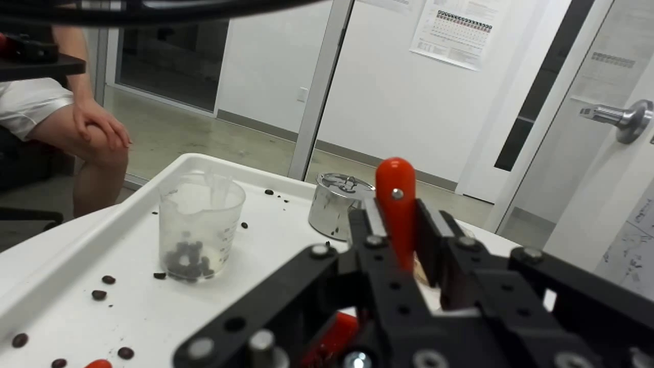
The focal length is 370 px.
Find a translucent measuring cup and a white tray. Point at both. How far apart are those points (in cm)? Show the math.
Translucent measuring cup: at (203, 198), depth ≈ 40.4 cm
White tray: at (78, 328), depth ≈ 28.4 cm
Offset across the image ≈ 10.9 cm
Depth offset = 40.4 - 28.4 = 12.0 cm
Total distance = sqrt(offset across the image^2 + depth offset^2) = sqrt(10.9^2 + 12.0^2) = 16.2 cm
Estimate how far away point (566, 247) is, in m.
0.815
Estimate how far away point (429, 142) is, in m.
3.024
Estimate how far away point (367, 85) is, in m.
2.941
